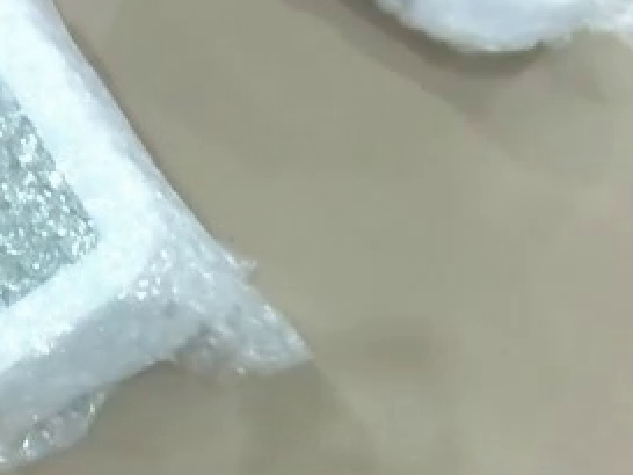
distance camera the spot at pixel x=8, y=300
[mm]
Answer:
189 millimeters
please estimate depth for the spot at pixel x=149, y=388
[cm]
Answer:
24.2 centimeters
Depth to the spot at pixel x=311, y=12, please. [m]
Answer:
0.268 meters
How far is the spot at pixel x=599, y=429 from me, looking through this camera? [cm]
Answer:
24.1 centimeters
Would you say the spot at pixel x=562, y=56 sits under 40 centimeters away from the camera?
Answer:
yes
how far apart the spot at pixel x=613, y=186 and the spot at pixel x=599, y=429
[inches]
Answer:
2.9 inches
